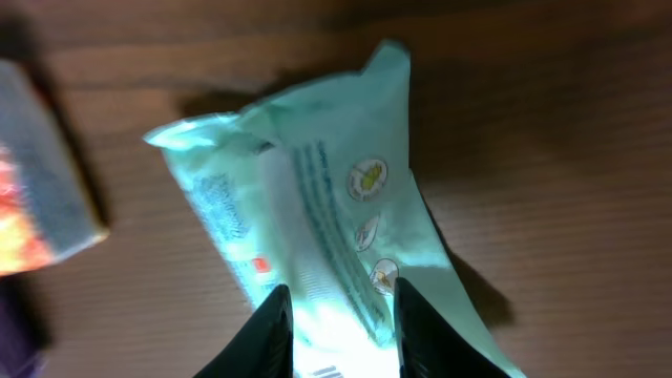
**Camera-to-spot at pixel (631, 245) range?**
about 12 centimetres

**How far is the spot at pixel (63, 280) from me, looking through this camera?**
about 15 centimetres

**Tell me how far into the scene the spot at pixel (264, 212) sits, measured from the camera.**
about 11 centimetres

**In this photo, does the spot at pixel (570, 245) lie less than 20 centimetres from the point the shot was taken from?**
yes

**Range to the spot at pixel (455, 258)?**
about 13 centimetres

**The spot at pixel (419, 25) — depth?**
about 11 centimetres

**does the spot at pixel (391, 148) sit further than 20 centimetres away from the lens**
no

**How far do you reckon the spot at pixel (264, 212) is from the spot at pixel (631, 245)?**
about 13 centimetres

